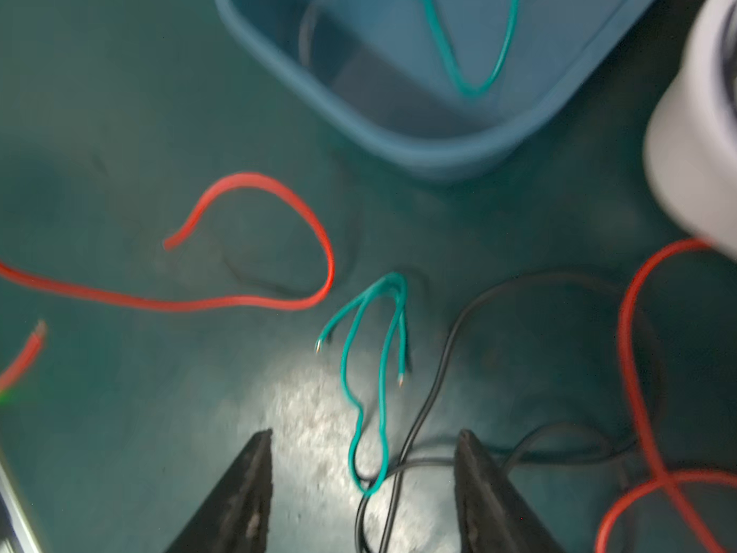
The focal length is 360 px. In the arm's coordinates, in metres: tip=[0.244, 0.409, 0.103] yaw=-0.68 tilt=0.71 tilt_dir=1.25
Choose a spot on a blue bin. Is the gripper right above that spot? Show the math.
Blue bin: pixel (331, 23)
Spot straight below the gripper: (404, 391)
Error right in the image ≈ -0.036 m
Error up in the image ≈ 0.187 m
Image right, in the arm's axes = (cos(yaw), sin(yaw)) = (cos(-0.68), sin(-0.68)) = (0.778, -0.629)
Image up, in the arm's axes = (-sin(yaw), cos(yaw)) = (0.629, 0.778)
Move = error right * image right + error up * image up = -0.036 * (0.778, -0.629) + 0.187 * (0.629, 0.778) = (0.090, 0.168) m
Target = tip + move = (0.244, 0.409) + (0.090, 0.168) = (0.334, 0.577) m
Distance to move = sqrt(0.090^2 + 0.168^2) = 0.191 m
Lined up (within 0.02 m)? 0.191 >= 0.02, so no
